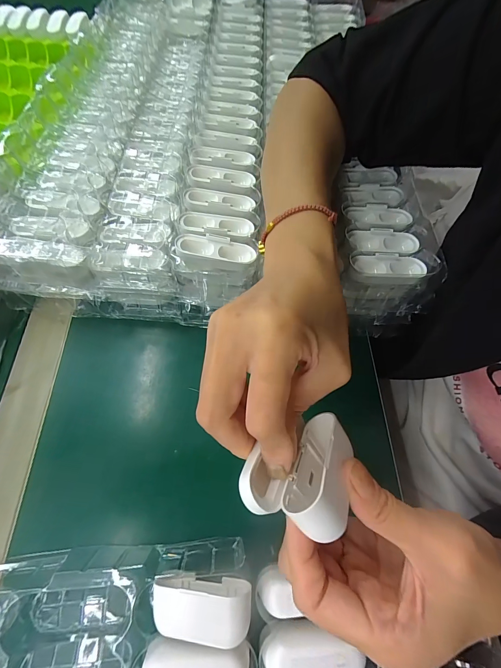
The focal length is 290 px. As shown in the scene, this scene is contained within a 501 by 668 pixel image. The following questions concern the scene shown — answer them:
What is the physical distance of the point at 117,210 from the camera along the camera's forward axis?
0.280 meters

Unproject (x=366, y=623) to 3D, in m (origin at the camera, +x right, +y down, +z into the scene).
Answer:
(0.052, 0.128, 0.129)

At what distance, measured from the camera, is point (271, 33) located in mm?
438

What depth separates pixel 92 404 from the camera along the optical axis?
0.582m

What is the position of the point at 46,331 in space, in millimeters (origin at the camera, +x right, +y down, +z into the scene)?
(-199, -3, 285)

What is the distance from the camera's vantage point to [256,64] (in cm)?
39.8

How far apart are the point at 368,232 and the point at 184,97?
284 millimetres

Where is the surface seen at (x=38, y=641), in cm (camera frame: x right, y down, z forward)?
(-13.7, 19.8, 18.8)

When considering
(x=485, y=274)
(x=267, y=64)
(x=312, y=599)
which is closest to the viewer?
(x=312, y=599)

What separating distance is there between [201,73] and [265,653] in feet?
1.839

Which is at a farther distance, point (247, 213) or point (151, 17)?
point (151, 17)

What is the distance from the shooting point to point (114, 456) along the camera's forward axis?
57.3cm

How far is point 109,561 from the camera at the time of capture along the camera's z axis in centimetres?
20.5

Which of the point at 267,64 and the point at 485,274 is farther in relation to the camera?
the point at 267,64

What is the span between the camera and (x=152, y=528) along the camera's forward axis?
533 millimetres

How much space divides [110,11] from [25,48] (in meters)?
0.163

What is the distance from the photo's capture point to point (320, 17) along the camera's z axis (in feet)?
1.533

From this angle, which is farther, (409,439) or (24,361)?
(409,439)

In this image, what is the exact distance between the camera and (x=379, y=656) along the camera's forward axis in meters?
0.125

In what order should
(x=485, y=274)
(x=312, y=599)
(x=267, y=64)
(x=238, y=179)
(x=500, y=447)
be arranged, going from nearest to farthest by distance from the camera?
(x=312, y=599) < (x=485, y=274) < (x=500, y=447) < (x=238, y=179) < (x=267, y=64)

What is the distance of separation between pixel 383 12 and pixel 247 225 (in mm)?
1691

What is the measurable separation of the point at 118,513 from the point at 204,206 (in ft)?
1.797
